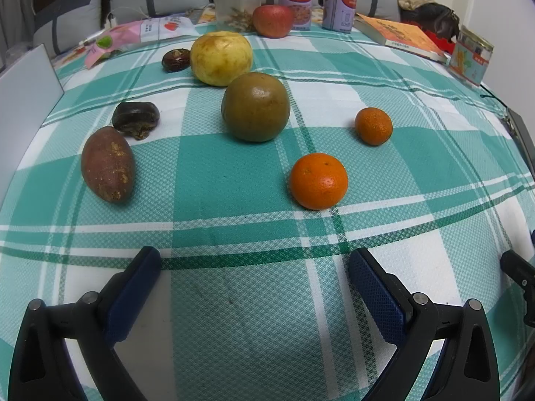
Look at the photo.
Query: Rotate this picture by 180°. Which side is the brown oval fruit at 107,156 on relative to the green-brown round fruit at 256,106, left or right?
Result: right
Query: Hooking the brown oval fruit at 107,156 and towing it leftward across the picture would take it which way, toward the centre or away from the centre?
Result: away from the centre
